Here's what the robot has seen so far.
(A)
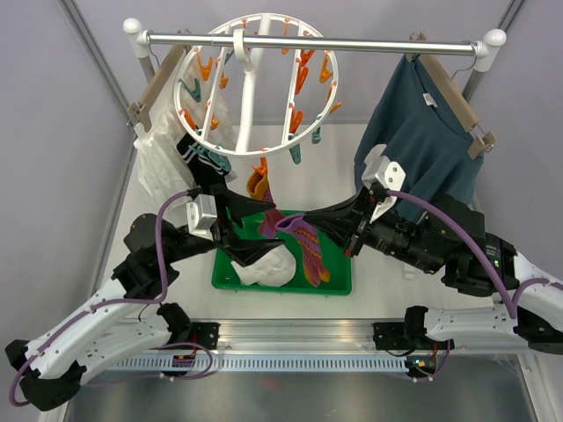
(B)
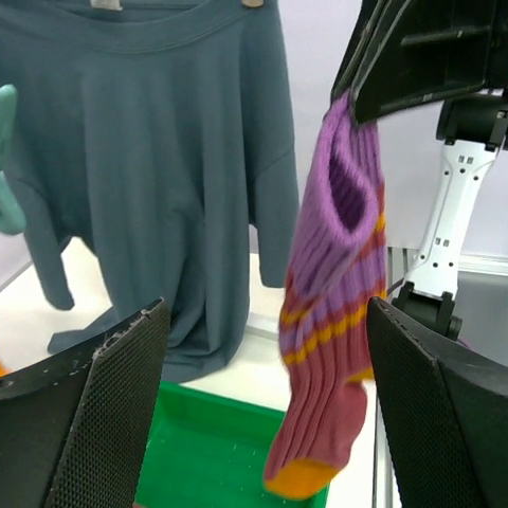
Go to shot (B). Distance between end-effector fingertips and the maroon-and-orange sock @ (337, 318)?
About 29 millimeters
